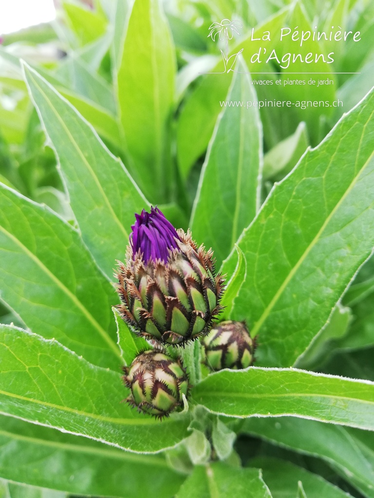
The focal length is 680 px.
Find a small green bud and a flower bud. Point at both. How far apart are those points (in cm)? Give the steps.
Small green bud: at (156, 382), depth ≈ 12.9 cm
Flower bud: at (167, 282), depth ≈ 12.2 cm
Offset across the image ≈ 2.0 cm
Depth offset = 12.9 - 12.2 = 0.7 cm
Total distance = √(offset across the image² + depth offset²) = √(2.0² + 0.7²) = 2.1 cm
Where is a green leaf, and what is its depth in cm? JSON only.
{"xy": [88, 175], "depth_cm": 15.7}
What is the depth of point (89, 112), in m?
0.206
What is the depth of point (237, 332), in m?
0.144
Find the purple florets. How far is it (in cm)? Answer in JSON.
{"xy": [153, 236], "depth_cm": 12.3}
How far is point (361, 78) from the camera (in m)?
0.198
